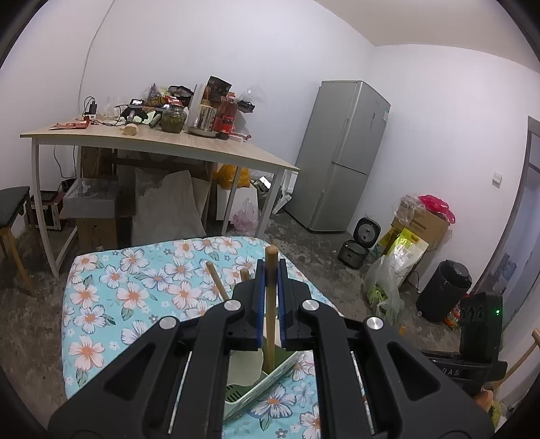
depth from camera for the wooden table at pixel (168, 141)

It's about 62.3 cm away.

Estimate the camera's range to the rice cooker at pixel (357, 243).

It's about 182.2 cm away.

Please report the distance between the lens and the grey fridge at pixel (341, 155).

Looks like 182.9 cm.

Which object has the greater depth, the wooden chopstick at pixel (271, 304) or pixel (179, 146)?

Pixel (179, 146), I'd say.

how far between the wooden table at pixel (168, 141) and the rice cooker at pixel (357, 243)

I get 175.1 cm.

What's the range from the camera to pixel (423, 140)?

It's roughly 162.2 cm from the lens.

